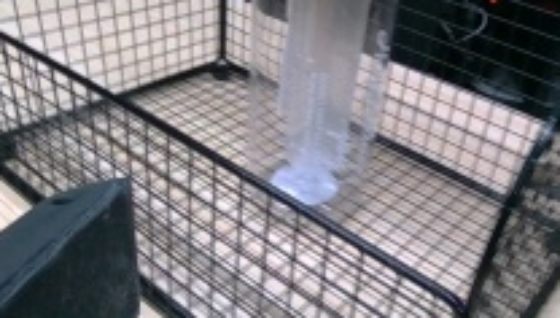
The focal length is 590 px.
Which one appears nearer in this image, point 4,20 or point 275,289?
point 275,289

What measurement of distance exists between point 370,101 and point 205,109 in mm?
181

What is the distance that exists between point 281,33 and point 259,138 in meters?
0.06

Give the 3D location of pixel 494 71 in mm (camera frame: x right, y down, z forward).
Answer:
(778, -318, 2047)

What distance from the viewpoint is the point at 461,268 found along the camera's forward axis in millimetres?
319

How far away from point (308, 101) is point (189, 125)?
160 millimetres

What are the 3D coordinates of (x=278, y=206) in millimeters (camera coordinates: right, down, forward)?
(0, 28, 350)

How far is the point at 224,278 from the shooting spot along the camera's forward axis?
1.004 ft

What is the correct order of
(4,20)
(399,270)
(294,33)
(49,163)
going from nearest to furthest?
(399,270), (294,33), (49,163), (4,20)

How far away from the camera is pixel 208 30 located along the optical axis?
582mm

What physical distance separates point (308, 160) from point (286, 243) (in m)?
0.05

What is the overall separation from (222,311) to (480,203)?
0.607ft

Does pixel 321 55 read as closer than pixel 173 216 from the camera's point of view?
Yes

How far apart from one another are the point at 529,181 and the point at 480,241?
0.667 ft

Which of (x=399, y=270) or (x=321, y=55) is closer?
(x=399, y=270)

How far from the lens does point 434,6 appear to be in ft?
5.51

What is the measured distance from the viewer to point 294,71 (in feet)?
0.94

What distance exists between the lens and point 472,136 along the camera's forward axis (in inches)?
17.29

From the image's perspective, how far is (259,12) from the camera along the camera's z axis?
11.19 inches

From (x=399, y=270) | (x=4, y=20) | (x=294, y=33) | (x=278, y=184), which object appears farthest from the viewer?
(x=4, y=20)

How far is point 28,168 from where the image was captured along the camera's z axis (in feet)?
1.21

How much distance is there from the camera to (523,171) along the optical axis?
0.487 feet

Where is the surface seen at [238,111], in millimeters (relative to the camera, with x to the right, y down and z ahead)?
(-30, -36, 450)
